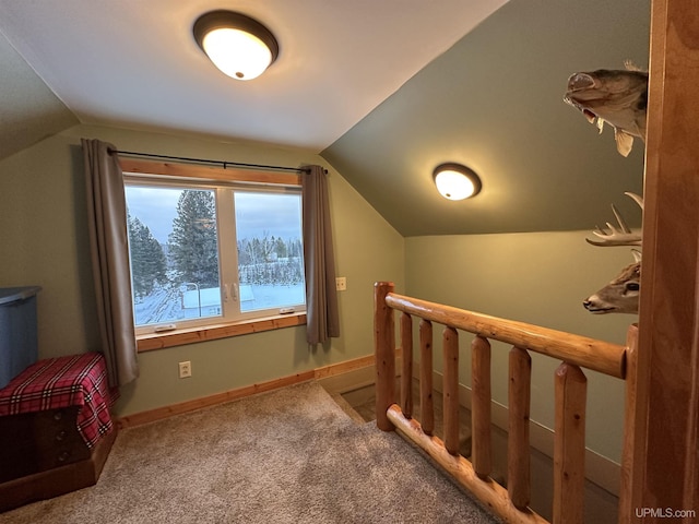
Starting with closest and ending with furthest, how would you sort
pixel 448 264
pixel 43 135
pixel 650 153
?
pixel 650 153 < pixel 43 135 < pixel 448 264

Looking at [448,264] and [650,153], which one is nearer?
[650,153]

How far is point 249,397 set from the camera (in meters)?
2.45

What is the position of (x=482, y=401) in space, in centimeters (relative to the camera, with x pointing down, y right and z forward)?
(62, 59, 127)

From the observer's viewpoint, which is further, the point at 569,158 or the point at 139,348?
the point at 139,348

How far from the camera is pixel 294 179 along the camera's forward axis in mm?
2580

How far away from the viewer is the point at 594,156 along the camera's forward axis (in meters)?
1.37

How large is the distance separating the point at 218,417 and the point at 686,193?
104 inches

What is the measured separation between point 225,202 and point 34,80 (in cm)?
119

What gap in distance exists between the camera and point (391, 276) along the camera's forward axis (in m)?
3.22

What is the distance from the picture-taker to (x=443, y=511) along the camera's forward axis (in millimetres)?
1282

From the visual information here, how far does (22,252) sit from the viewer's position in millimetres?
1785

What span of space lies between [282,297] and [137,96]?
180 centimetres

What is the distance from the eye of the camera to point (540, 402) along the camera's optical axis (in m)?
2.14

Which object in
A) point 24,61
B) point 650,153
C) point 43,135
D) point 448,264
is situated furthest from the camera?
point 448,264

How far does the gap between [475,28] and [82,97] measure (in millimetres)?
2092

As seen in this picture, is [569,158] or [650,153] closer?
[650,153]

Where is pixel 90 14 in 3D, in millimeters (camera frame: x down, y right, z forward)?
(-931, -976, 1068)

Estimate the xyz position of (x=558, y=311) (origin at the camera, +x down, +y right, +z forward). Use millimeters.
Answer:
(349, 1471, 1997)

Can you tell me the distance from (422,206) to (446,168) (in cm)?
62

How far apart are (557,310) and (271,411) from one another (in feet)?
7.42

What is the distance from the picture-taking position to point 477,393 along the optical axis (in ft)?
4.17

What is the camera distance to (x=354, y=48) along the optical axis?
128cm
